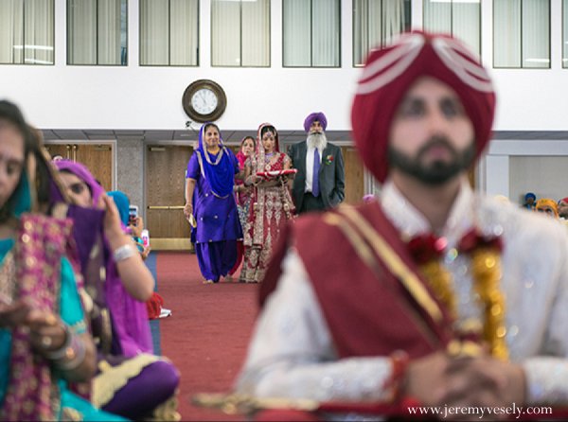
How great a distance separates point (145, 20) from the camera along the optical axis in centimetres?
1295

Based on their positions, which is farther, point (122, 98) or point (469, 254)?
point (122, 98)

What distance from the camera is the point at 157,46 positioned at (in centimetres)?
1295

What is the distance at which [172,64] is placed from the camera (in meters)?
12.9

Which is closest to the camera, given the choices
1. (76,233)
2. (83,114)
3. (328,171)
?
(76,233)

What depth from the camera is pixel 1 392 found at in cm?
161

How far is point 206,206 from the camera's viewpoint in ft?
26.2

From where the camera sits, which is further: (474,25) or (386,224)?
(474,25)

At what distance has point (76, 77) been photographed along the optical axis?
42.0 feet

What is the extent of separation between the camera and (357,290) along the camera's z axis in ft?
3.87

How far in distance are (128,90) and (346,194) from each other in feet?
15.2

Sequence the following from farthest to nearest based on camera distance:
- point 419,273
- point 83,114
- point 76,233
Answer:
point 83,114, point 76,233, point 419,273

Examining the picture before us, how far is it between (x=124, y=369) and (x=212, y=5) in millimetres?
11405

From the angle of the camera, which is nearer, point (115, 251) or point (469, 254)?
point (469, 254)

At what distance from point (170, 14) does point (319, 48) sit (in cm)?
228

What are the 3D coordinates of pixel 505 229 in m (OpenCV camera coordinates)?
(0.34, 0.03, 1.33)

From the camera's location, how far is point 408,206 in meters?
1.30

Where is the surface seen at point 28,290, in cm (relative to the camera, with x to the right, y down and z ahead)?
(-46, 14, 157)

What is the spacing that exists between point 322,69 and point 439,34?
12.0m

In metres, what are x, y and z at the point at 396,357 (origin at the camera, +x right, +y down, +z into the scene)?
(0.15, 0.19, 1.14)

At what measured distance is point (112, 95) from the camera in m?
12.8

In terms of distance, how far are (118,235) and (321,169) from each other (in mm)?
5000

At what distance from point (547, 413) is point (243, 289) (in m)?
6.19
